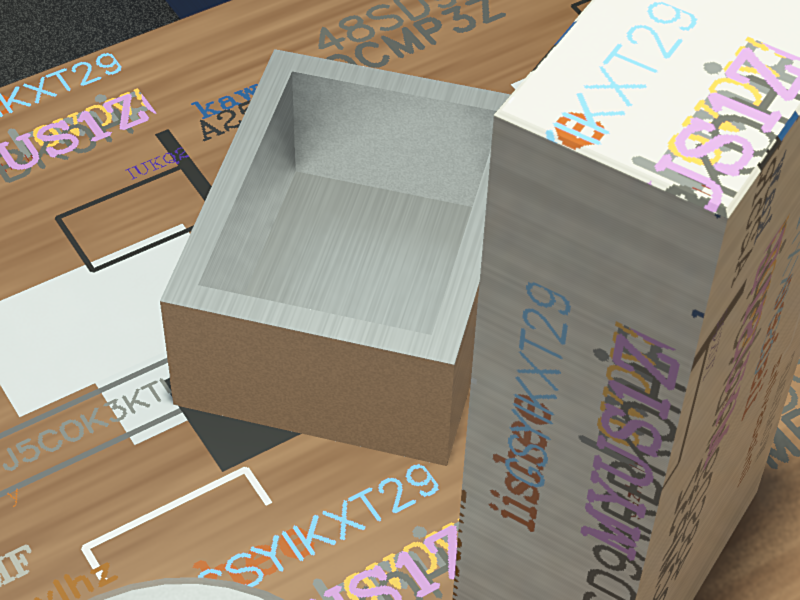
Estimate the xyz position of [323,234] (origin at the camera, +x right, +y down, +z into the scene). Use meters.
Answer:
(-0.021, -0.018, 0.474)

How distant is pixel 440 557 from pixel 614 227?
0.170m

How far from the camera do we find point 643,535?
310 mm

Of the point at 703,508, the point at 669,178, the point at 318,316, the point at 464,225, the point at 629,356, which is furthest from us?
the point at 464,225

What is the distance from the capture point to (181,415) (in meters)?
0.438

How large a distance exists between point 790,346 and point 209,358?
0.457 ft

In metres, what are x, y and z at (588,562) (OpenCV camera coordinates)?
(0.035, 0.049, 0.326)

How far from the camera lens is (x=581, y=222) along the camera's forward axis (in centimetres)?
26.3

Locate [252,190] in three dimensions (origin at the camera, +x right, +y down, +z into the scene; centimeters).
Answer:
(-3.8, -2.8, 44.5)

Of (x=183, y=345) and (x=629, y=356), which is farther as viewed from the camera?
(x=183, y=345)

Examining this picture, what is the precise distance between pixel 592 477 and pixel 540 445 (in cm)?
1.1

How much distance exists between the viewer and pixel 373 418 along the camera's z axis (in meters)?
0.422

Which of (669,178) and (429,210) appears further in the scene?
(429,210)

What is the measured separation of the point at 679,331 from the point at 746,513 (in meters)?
0.167

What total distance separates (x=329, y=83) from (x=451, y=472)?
0.357 feet

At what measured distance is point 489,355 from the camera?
299 mm

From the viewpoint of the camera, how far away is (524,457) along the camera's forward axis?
31.5 centimetres

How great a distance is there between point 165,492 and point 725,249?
20.5 cm

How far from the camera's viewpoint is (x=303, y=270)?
46.5 centimetres

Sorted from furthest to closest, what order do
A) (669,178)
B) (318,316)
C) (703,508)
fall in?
(318,316), (703,508), (669,178)

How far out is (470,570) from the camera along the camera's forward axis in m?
0.353

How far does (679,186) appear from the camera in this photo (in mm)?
248

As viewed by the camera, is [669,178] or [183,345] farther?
[183,345]
